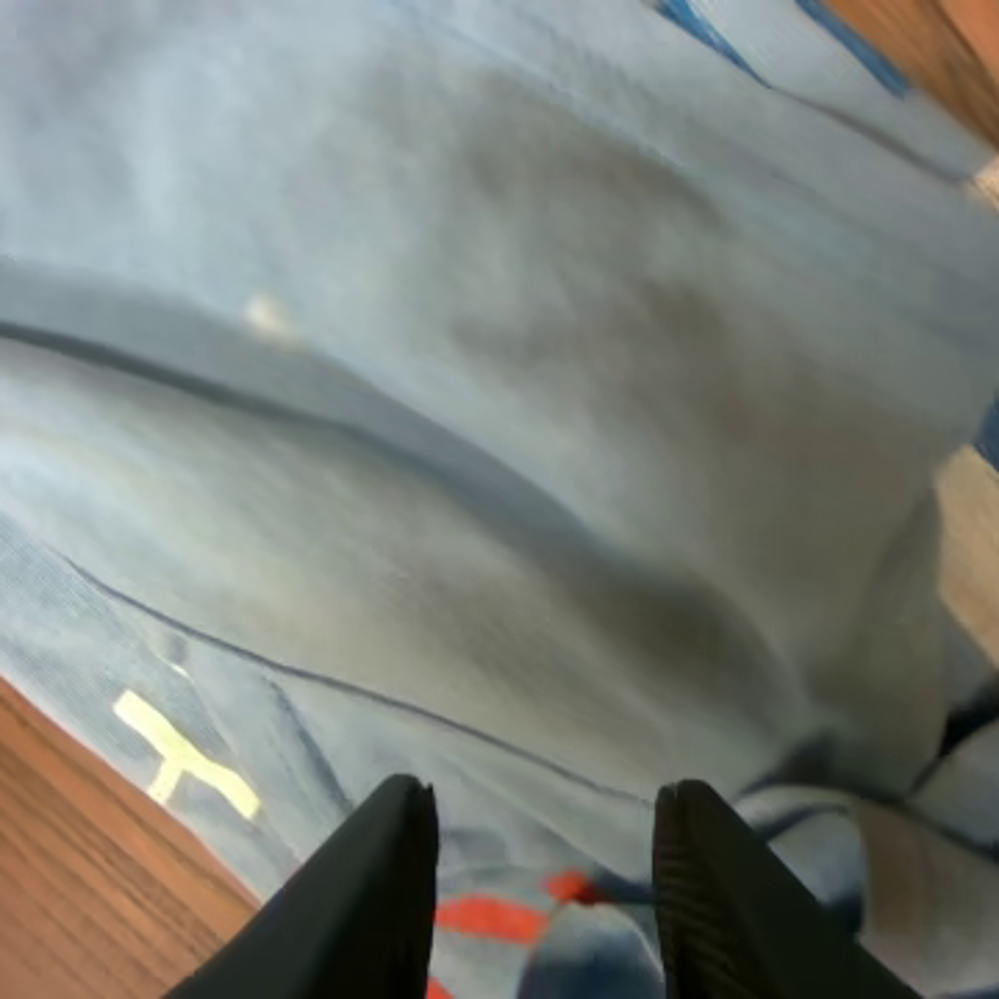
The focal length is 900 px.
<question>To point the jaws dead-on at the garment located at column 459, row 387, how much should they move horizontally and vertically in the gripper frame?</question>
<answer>1.1 cm left, then 3.3 cm up.</answer>
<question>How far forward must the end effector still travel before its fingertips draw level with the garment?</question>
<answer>4.7 cm.</answer>
